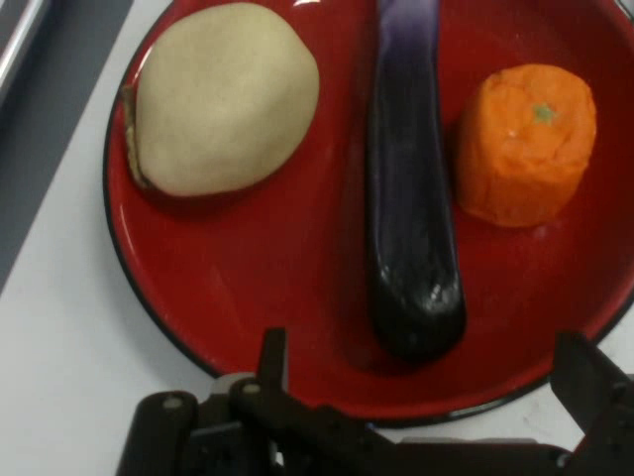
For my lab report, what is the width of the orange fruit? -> 0.051 m
